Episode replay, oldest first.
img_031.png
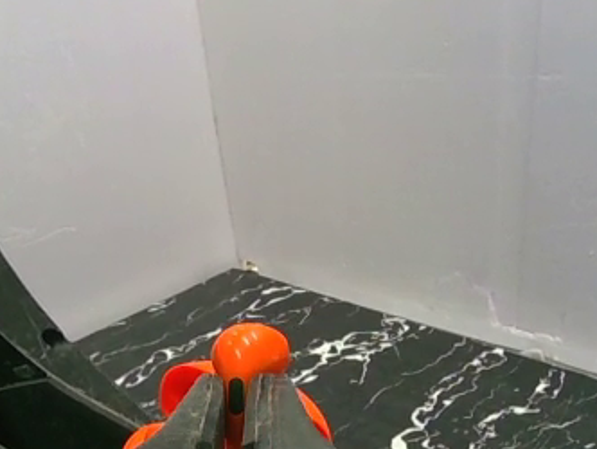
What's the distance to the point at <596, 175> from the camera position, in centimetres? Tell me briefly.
That's 58.6 centimetres.
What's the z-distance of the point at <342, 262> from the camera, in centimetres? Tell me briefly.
Somewhere near 81.2 centimetres.
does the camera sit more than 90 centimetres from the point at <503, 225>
No.
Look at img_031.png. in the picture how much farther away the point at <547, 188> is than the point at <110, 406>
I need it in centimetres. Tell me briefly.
42.4 centimetres more distance.
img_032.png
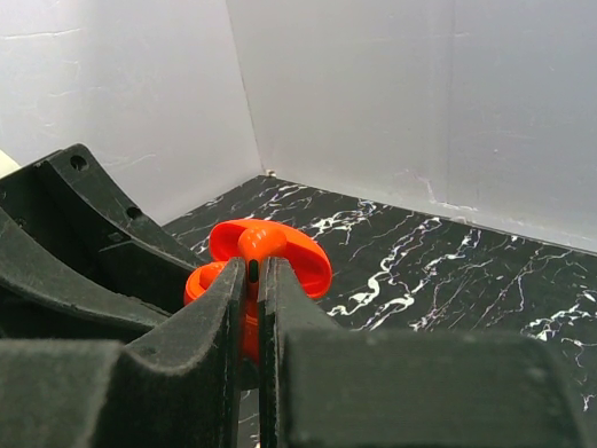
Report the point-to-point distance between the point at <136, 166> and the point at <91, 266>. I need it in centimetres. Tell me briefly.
The distance is about 57.6 centimetres.
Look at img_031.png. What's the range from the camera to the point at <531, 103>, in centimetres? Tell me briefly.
About 60.9 centimetres.
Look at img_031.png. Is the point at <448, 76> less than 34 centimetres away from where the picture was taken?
No.
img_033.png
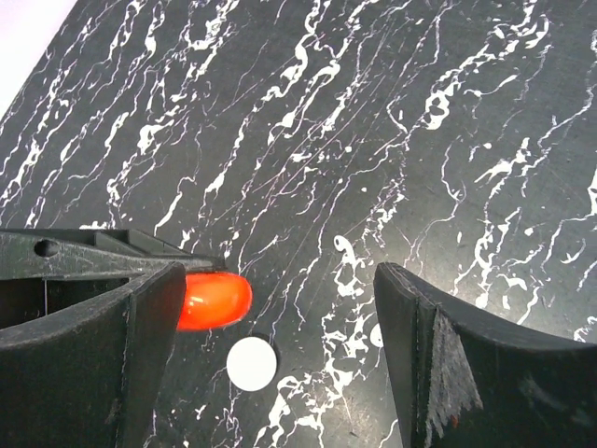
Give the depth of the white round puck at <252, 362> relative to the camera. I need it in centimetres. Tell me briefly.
I'd estimate 35.5 centimetres.
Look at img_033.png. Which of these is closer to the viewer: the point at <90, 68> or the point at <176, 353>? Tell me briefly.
The nearer one is the point at <176, 353>.
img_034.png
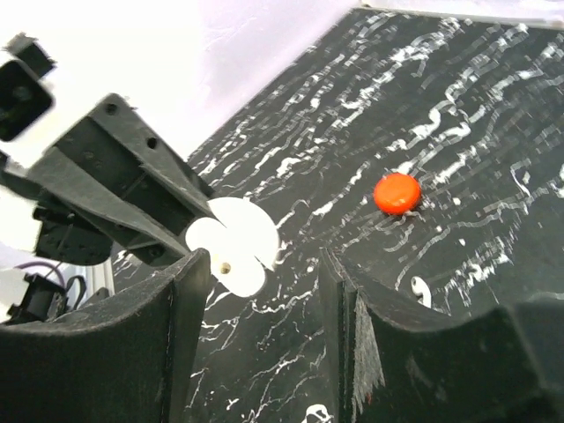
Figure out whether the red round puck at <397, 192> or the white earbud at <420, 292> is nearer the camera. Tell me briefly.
The white earbud, by the look of it.
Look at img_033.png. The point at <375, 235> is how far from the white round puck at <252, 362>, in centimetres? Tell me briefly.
~17.3 centimetres
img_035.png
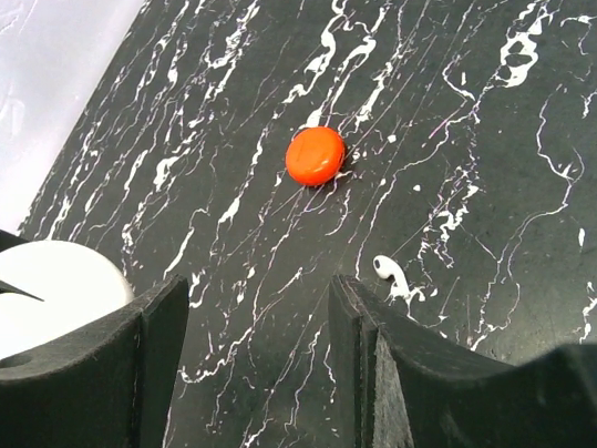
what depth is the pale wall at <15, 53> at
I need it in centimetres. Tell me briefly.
I'd estimate 57.9 centimetres.
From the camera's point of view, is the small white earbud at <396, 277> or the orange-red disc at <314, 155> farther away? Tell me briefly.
The orange-red disc is the more distant one.
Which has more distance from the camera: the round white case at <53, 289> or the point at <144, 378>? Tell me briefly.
The round white case at <53, 289> is further away.
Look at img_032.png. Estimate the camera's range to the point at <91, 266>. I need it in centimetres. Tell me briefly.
Roughly 19.4 centimetres.
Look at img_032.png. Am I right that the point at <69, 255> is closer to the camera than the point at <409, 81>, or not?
Yes.
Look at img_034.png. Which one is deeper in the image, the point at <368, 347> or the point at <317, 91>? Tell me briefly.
The point at <317, 91>, it's more distant.
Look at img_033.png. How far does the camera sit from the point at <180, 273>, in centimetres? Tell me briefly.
Approximately 14.2 centimetres.
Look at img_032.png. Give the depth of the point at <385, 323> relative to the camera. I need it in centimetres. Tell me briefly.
Its depth is about 46.6 centimetres.
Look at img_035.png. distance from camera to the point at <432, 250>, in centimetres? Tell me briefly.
Maybe 28.7 centimetres.
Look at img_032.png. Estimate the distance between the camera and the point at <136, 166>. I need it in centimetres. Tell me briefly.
About 73.1 centimetres from the camera.
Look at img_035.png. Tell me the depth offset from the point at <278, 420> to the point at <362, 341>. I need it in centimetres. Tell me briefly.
I'd say -20.1 centimetres.
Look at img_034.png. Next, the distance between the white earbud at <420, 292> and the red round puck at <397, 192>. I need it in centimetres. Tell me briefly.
It comes to 11.1 centimetres.
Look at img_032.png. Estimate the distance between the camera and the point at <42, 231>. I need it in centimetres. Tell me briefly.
Estimated at 18.0 centimetres.
